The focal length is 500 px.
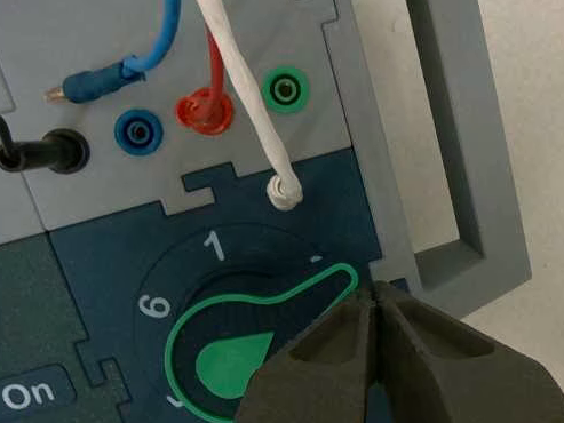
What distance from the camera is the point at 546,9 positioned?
0.221m

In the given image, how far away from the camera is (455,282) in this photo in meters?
0.158

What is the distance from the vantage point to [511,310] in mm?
249

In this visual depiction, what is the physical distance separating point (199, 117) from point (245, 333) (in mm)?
65

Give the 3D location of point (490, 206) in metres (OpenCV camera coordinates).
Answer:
(0.067, -0.002, 0.152)

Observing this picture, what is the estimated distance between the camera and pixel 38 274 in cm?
16.5

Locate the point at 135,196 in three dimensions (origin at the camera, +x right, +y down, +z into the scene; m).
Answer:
(-0.044, -0.005, 0.158)

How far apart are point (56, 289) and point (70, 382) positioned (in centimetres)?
3.2

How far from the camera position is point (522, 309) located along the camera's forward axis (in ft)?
0.815

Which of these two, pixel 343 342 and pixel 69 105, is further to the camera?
pixel 69 105

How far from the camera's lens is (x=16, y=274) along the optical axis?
0.165 metres

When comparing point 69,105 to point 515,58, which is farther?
point 515,58

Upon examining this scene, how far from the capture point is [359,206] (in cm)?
15.5

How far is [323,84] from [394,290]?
0.066 meters

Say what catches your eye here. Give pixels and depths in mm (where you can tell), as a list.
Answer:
- knob [238,351]: 144 mm
- white wire [238,79]

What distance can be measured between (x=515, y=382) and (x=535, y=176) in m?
0.190

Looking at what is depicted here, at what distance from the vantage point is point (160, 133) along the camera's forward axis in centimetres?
15.3

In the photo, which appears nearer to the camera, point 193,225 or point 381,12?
point 193,225
